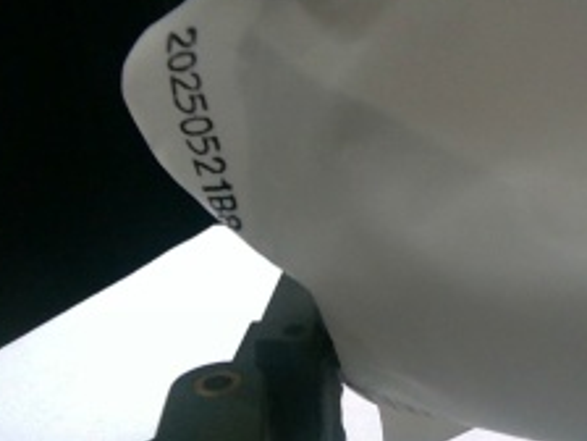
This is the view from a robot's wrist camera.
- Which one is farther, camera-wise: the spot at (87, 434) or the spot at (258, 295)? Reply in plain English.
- The farther one is the spot at (258, 295).
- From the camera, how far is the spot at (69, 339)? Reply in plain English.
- About 41.9 cm.
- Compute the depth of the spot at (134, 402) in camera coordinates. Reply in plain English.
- Somewhere near 32.9 cm.
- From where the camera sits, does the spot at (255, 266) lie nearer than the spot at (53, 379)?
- No.
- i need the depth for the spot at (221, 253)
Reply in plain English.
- Estimated at 52.5 cm.
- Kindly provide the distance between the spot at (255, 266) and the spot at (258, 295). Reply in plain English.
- About 5.5 cm apart.
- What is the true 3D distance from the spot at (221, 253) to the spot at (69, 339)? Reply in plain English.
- Around 14.9 cm, point to point.
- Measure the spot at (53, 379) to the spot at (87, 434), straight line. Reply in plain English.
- It comes to 7.5 cm.
